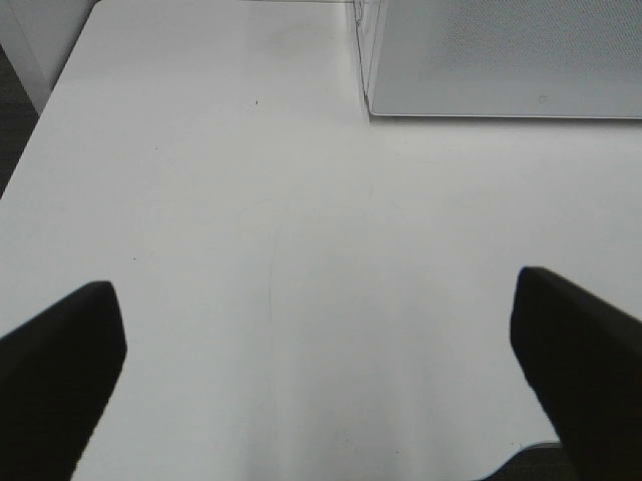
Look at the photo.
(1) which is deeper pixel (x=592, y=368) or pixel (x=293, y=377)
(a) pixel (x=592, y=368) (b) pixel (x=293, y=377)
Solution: b
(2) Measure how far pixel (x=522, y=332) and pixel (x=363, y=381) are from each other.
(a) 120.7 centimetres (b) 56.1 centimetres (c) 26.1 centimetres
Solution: c
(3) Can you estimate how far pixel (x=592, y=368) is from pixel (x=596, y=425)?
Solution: 1.0 centimetres
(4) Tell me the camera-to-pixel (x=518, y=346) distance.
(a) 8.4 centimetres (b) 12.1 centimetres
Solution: b
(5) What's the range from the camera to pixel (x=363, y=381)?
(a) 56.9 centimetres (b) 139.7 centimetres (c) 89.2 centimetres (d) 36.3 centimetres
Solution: d
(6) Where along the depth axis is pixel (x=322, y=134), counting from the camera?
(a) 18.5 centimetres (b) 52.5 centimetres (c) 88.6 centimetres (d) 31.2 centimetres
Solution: b
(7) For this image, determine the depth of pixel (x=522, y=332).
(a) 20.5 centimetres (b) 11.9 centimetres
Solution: b
